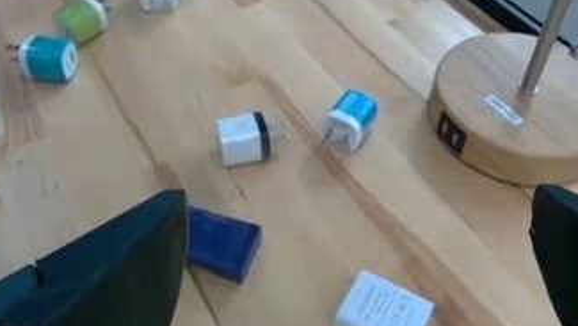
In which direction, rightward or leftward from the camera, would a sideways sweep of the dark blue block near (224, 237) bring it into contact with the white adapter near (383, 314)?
Rightward.
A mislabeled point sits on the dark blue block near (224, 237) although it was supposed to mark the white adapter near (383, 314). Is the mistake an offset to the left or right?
Left.
